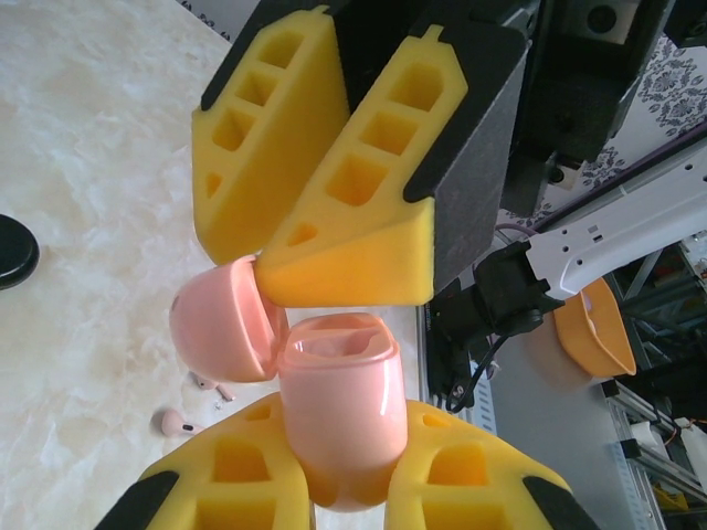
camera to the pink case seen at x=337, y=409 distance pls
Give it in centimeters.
approximately 6.2 centimeters

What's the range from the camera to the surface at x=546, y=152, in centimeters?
approximately 11.9 centimeters

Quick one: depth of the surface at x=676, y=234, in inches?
approximately 14.7 inches

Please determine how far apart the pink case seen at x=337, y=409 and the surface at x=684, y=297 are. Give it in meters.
approximately 4.021 meters

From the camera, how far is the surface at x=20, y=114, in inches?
approximately 12.5 inches

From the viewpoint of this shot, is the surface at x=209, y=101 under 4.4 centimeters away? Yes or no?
no

